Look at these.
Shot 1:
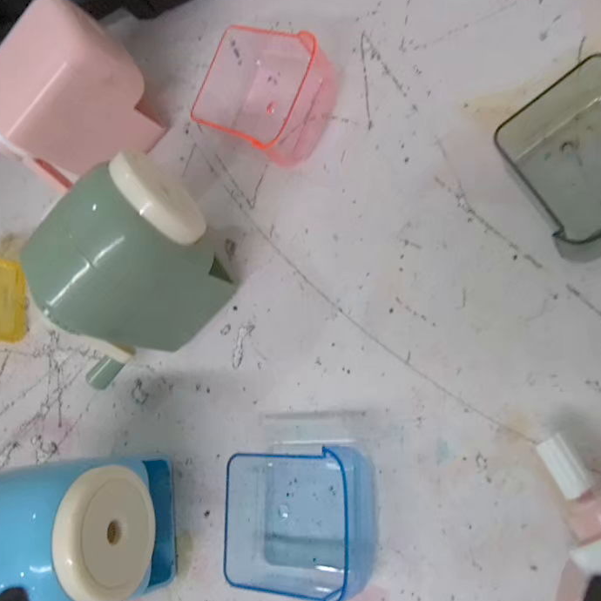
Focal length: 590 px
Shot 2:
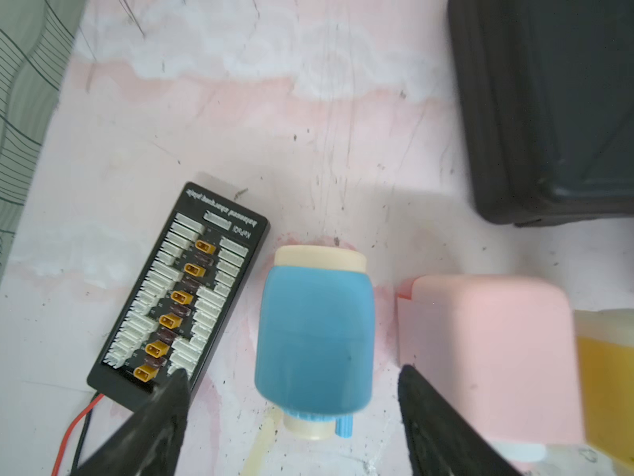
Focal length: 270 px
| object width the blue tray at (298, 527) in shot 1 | 6.8 cm |
